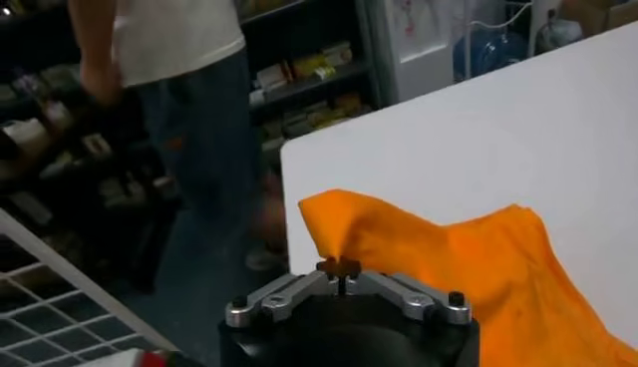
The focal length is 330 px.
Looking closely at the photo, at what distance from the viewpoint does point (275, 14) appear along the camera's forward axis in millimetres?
1456

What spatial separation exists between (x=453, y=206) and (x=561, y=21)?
198.6cm

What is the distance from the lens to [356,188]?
0.49 m

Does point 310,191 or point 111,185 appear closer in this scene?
point 310,191

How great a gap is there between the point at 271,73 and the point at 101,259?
1334 millimetres

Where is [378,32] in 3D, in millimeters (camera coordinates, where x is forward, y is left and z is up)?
(1563, -282, 745)

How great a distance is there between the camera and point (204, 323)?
4.266 feet

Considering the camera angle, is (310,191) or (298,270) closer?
(298,270)

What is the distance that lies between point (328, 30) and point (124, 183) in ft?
4.90

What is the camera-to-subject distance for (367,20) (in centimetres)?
161.0

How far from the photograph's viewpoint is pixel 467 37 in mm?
1699

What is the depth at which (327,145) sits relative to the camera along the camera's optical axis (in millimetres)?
594

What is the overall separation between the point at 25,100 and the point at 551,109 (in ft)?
7.01

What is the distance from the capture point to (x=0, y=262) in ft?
4.98

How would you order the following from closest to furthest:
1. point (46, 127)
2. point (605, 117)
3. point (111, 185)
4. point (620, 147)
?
point (620, 147) < point (605, 117) < point (46, 127) < point (111, 185)

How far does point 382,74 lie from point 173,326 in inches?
60.61

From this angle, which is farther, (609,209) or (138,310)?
(138,310)

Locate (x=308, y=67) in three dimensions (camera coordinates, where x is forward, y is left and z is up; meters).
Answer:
(1.744, 0.057, 0.644)

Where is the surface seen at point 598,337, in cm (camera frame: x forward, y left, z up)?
(24.3, -20.8, -11.1)

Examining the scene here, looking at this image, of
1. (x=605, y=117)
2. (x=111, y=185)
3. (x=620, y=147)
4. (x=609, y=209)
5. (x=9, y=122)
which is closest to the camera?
(x=609, y=209)

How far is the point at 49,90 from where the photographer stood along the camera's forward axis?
4.931 ft

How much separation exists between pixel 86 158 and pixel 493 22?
2.39m

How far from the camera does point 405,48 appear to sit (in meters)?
1.52
